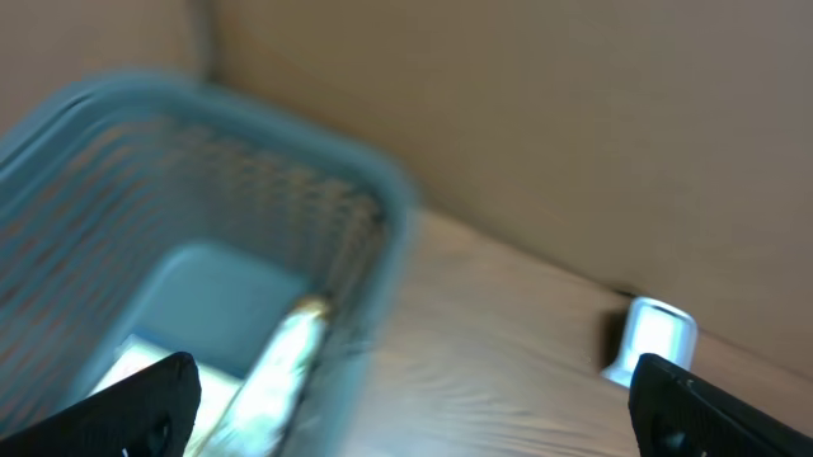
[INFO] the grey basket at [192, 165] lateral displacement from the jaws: 8.7 inches to the left
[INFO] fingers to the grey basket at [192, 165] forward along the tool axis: 13.3 inches
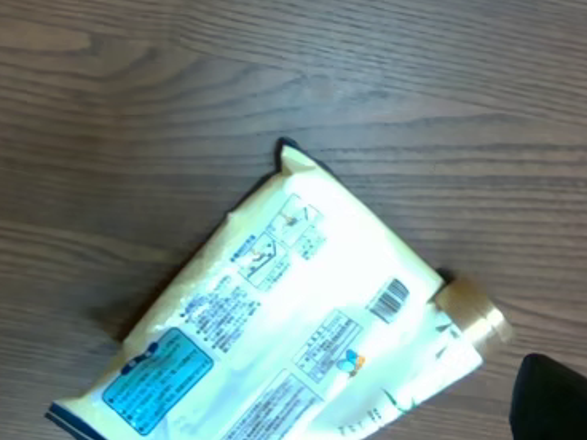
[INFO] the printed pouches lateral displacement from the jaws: 1.2 inches to the right
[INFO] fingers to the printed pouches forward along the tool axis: 6.8 inches
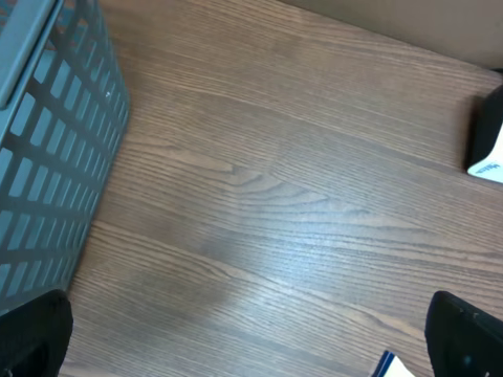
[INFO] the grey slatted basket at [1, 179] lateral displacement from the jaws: 5.7 inches to the left
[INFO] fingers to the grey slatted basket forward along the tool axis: 4.5 inches
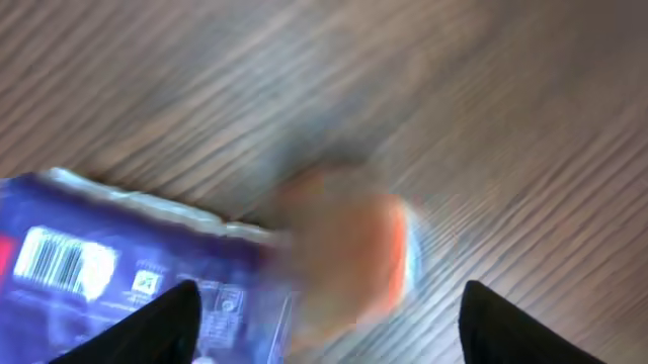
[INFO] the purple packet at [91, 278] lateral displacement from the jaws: 3.5 inches to the left
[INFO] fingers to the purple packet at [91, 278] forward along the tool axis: 1.0 inches
